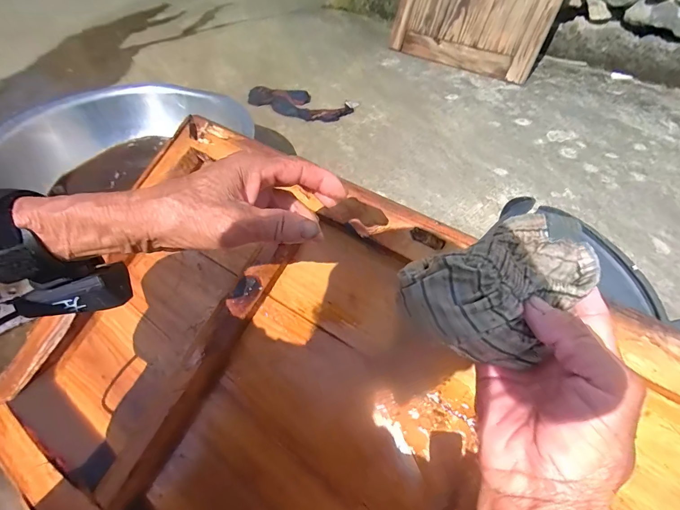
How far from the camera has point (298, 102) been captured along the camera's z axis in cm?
100.6

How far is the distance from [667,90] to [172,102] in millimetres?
1394

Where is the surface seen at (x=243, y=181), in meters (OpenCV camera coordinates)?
(-0.062, -0.047, 0.231)

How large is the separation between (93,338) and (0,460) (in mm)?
158

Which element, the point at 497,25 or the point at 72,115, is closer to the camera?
the point at 72,115

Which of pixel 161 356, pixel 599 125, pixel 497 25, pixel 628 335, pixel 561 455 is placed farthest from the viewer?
pixel 497 25

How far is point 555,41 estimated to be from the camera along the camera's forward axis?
1.210 m

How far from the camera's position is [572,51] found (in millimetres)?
1204

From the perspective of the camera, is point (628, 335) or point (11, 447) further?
point (11, 447)

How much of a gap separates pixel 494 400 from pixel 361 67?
1348 millimetres

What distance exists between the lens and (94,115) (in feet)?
2.525

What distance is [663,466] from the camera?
0.295 meters

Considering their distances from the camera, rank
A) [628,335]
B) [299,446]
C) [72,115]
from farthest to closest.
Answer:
[72,115]
[299,446]
[628,335]

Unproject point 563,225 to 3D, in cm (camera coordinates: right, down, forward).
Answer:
(13.6, -1.8, 21.8)

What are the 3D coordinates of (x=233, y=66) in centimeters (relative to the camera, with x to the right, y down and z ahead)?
(-34.8, -61.7, 117.7)

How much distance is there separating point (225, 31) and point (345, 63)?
17.93 inches

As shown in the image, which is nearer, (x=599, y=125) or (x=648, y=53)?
(x=599, y=125)

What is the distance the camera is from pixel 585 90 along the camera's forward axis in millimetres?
1108

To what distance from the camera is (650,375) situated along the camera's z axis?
296mm

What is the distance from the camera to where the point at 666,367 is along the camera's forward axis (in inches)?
11.60

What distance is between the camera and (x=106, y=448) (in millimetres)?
410

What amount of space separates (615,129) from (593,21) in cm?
47.3

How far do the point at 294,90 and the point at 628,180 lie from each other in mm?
867
